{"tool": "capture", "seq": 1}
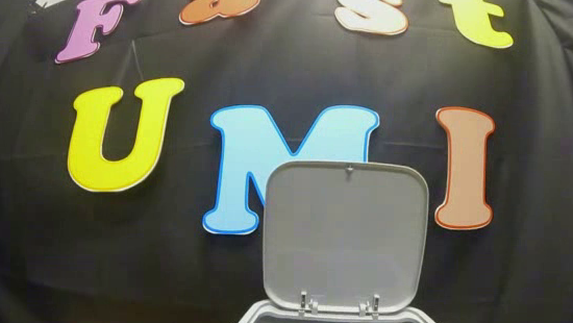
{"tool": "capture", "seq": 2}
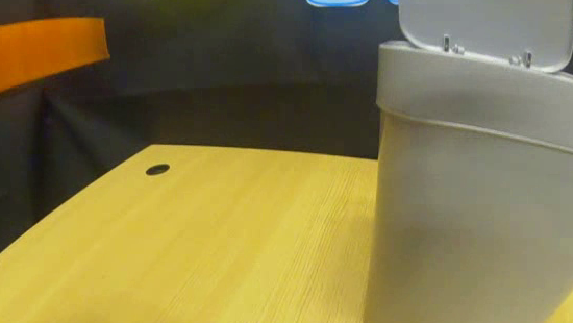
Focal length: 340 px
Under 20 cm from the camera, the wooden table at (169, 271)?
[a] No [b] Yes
a
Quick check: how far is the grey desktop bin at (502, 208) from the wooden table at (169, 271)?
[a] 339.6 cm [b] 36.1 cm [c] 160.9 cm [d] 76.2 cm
b
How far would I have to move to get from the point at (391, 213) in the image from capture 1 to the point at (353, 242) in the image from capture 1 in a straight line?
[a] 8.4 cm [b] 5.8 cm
b
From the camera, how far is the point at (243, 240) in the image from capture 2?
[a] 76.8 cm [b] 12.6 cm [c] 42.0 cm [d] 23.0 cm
c
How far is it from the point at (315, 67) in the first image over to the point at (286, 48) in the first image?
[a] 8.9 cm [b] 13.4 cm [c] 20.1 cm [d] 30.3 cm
a
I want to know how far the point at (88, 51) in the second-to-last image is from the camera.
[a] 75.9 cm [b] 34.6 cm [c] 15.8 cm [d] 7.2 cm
a
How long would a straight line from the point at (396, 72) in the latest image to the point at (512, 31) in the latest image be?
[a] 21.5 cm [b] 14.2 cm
a
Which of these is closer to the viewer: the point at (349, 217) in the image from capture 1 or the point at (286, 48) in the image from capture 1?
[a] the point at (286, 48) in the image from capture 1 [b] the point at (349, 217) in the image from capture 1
b
